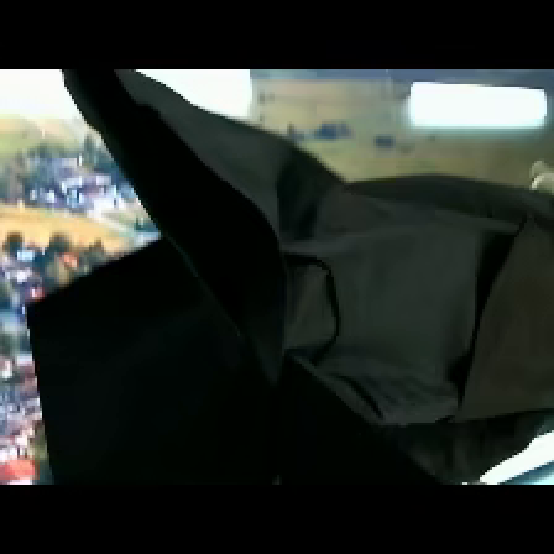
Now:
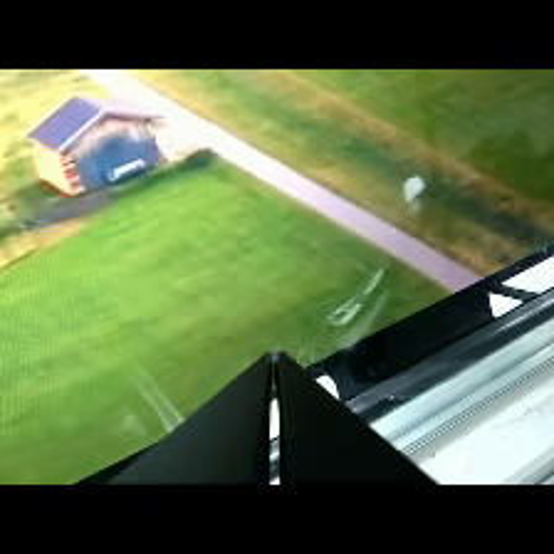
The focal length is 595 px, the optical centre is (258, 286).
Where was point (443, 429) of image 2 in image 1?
out of view
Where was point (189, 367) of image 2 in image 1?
out of view
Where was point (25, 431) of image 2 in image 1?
out of view
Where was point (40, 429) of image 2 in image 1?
out of view
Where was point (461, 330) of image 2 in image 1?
out of view
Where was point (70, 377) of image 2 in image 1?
out of view
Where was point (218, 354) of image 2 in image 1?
out of view
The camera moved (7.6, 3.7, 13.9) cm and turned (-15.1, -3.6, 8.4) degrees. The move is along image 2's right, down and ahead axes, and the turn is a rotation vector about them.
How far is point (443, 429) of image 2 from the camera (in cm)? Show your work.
Same point in image 1: out of view, so can't triangulate
Depth by eye: about 43.8 cm
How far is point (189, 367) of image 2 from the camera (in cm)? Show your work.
Same point in image 1: out of view, so can't triangulate
Depth by eye: about 32.9 cm
